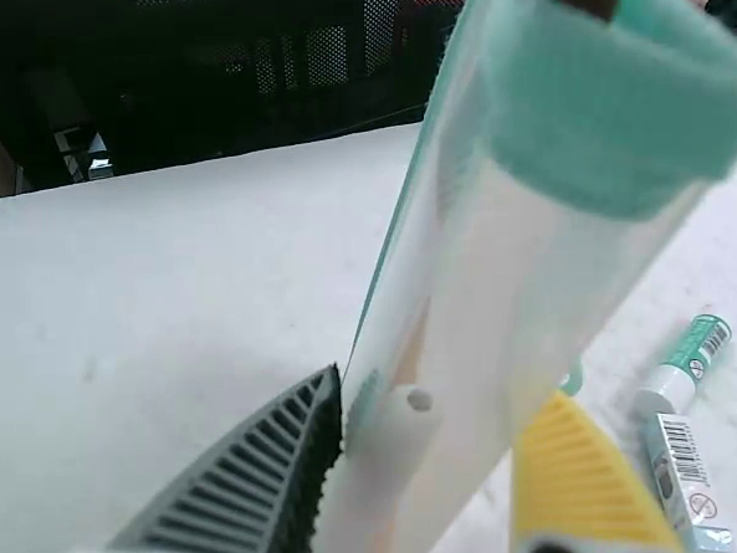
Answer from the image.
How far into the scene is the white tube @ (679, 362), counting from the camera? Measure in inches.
Roughly 11.0 inches

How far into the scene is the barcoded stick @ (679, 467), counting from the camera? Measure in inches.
Roughly 9.4 inches

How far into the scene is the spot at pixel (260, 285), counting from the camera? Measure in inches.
Roughly 14.1 inches

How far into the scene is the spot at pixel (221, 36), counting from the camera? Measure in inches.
Roughly 22.6 inches

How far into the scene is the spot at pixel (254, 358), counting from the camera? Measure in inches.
Roughly 12.3 inches

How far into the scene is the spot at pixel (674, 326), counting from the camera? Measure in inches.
Roughly 12.8 inches

